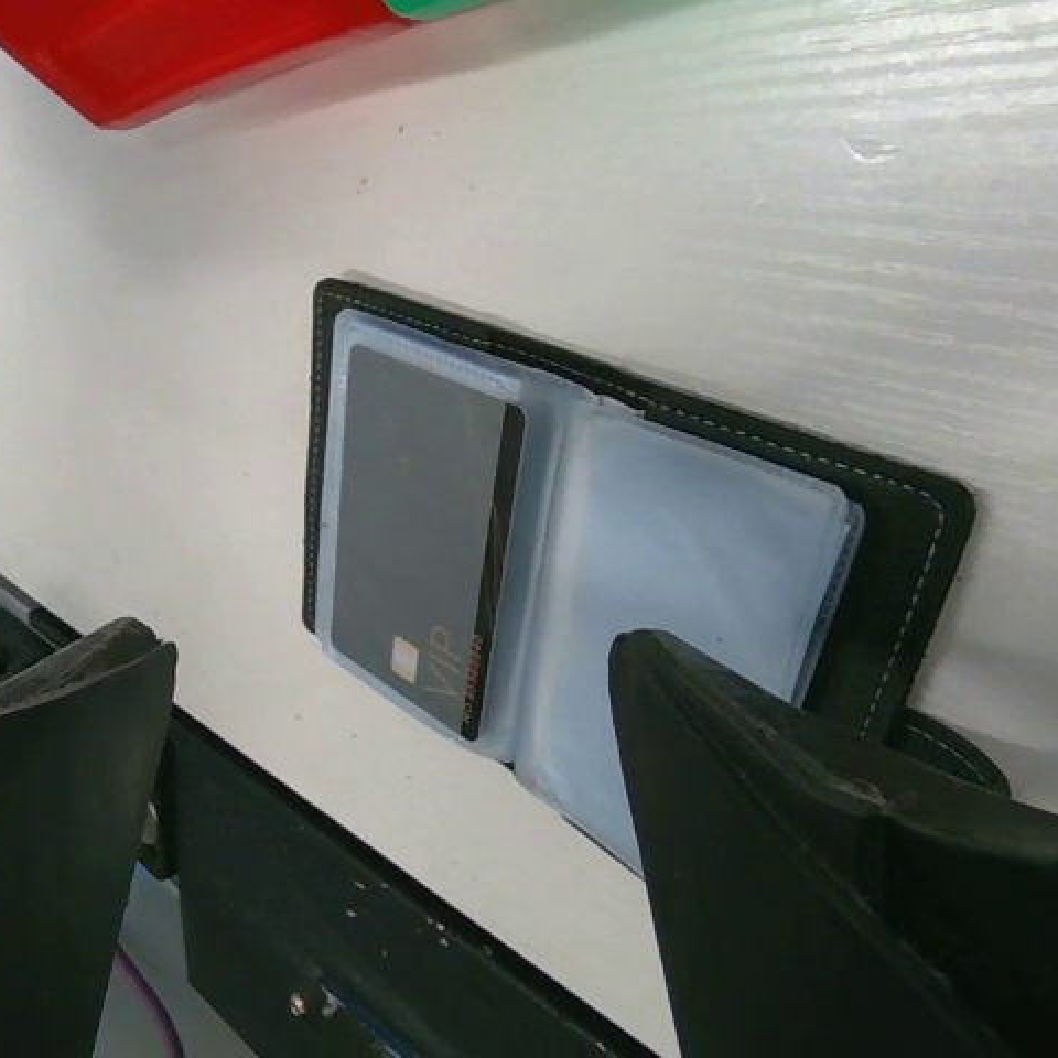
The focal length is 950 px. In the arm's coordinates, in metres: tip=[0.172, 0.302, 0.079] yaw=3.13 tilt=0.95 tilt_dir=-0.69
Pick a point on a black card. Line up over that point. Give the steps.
Black card: pixel (433, 435)
Spot straight below the gripper: (618, 550)
Error right in the picture ≈ -0.047 m
Error up in the picture ≈ 0.014 m
Picture right, in the arm's axes = (cos(yaw), sin(yaw)) = (cos(3.13), sin(3.13)) = (-1.000, 0.012)
Picture up, in the arm's axes = (-sin(yaw), cos(yaw)) = (-0.012, -1.000)
Move = error right × picture right + error up × picture up = -0.047 × (-1.000, 0.012) + 0.014 × (-0.012, -1.000) = (0.047, -0.015) m
Target = tip + move = (0.172, 0.302) + (0.047, -0.015) = (0.219, 0.287) m
Distance to move = √(0.047² + (-0.015)²) = 0.049 m
Already lined up (within 0.02 m)? 0.049 ≥ 0.02, so no
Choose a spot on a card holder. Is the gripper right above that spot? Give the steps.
Card holder: pixel (556, 505)
Spot straight below the gripper: (618, 550)
Error right in the picture ≈ -0.015 m
Error up in the picture ≈ 0.005 m
Picture right, in the arm's axes = (cos(yaw), sin(yaw)) = (cos(3.13), sin(3.13)) = (-1.000, 0.012)
Picture up, in the arm's axes = (-sin(yaw), cos(yaw)) = (-0.012, -1.000)
Move = error right × picture right + error up × picture up = -0.015 × (-1.000, 0.012) + 0.005 × (-0.012, -1.000) = (0.015, -0.005) m
Target = tip + move = (0.172, 0.302) + (0.015, -0.005) = (0.187, 0.297) m
Distance to move = √(0.015² + (-0.005)²) = 0.016 m
Lined up (within 0.02 m)? 0.016 < 0.02, so yes
